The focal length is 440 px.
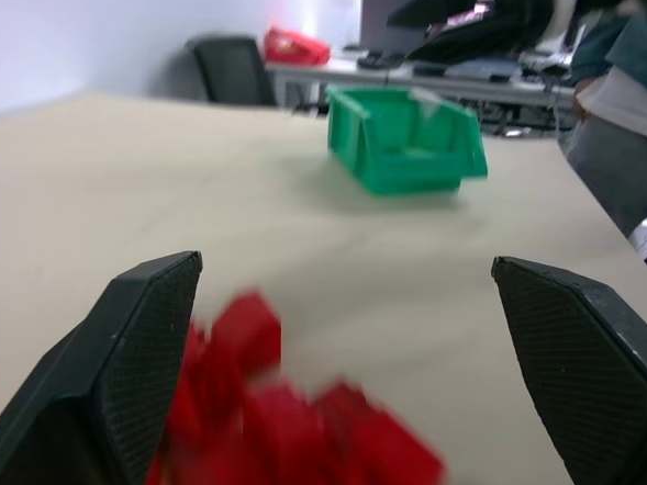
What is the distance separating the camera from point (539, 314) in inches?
3.27

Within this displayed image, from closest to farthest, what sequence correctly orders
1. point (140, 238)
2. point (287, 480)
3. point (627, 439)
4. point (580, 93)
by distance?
point (627, 439) < point (287, 480) < point (140, 238) < point (580, 93)

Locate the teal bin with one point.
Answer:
(405, 157)

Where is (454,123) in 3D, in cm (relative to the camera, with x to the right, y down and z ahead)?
(15.0, -13.7, 49.7)

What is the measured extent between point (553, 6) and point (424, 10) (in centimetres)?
11.8

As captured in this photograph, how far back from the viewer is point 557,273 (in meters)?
0.082

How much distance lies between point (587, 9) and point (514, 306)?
29.0 centimetres

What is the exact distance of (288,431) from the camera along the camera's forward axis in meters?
0.154

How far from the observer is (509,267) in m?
0.096

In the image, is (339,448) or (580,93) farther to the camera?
(580,93)

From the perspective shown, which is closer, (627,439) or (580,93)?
(627,439)

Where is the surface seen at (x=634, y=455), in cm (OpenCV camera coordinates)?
(4.4, 3.0, 6.1)

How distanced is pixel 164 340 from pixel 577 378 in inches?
2.79

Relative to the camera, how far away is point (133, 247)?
0.322 m

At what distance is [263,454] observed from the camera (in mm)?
155

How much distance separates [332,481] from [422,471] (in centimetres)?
3.2

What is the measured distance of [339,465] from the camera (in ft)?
0.508

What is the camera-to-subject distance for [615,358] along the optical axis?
6.4 centimetres
